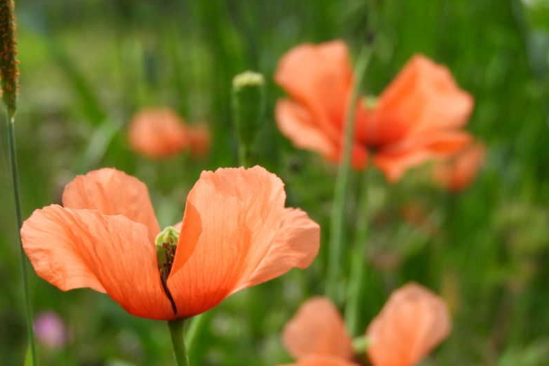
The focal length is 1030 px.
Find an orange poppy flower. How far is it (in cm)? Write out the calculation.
Pixel: (173, 269)
Endpoints: (23, 245), (317, 235)
Size in the image = √((317 - 23)² + (245 - 235)²) = 294 px
Physical size ≈ 5.0 cm
Depth = focal length × physical size / size in the image = 1030 × 5.0 / 294 = 17.5 cm
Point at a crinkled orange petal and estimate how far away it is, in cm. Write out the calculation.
Pixel: (226, 236)
Endpoints: (185, 314), (262, 167)
Size in the image = √((262 - 185)² + (314 - 167)²) = 166 px
Physical size ≈ 2.8 cm
Depth = focal length × physical size / size in the image = 1030 × 2.8 / 166 = 17.4 cm
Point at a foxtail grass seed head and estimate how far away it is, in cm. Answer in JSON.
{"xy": [3, 35], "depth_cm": 16.1}
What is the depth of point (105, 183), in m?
0.190
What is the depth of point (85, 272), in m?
0.177
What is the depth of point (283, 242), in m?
0.176
